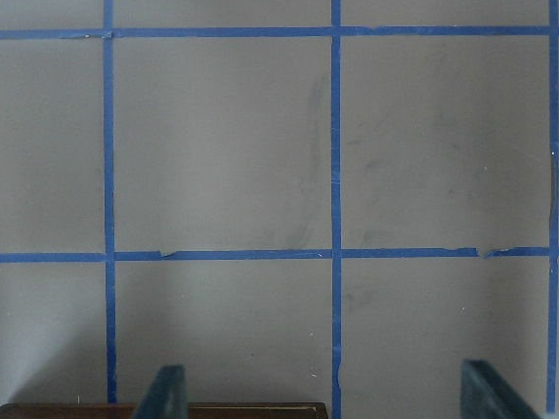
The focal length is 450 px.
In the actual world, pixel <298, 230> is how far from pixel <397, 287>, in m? 0.126 m
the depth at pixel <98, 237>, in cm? 49.5 cm
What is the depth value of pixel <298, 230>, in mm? 493 mm
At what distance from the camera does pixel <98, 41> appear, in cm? 48.6 cm
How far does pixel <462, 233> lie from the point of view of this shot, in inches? 19.4 in
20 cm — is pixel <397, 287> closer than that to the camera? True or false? false
